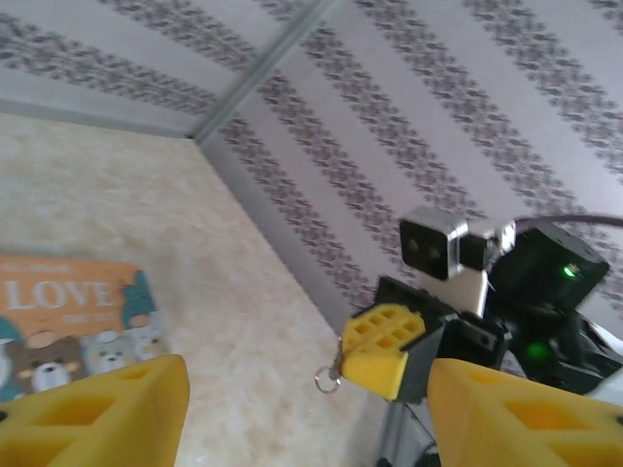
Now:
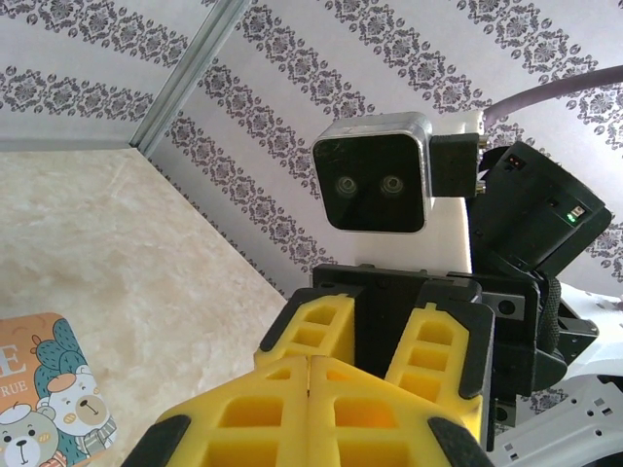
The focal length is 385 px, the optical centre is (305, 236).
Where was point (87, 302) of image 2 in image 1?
[147, 265]
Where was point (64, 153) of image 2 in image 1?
[135, 134]
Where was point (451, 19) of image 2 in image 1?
[497, 64]
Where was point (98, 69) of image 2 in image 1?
[177, 66]
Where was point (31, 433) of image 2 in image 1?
[119, 354]
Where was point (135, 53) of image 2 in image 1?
[210, 56]
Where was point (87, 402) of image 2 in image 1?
[157, 341]
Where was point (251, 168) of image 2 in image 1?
[293, 173]
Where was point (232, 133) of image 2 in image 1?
[280, 138]
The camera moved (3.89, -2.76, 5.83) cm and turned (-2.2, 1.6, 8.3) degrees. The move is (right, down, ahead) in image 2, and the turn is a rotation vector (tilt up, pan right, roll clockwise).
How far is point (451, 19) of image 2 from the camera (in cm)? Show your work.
In image 1: (497, 64)
Lens distortion: small
Corrected for the turn = (497, 64) rotated by (2.2, -1.6, -8.3) degrees = (459, 23)
Parallax in x = 459 - 451 = 8 px, too small to triangulate
Depth: about 62.8 cm
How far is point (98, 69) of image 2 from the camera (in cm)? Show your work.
In image 1: (177, 66)
Lens distortion: small
Corrected for the turn = (177, 66) rotated by (2.2, -1.6, -8.3) degrees = (138, 68)
Parallax in x = 138 - 98 = 40 px
Pixels from centre = 138 - 305 = -167 px
Depth = (focal length * move right - pixels from centre * move ahead) / parallax = (385 * 3.89 - (-167) * 5.83) / 40 = (1497.65 - (-973.61)) / 40 = 2471.26 / 40 = 61.8 cm
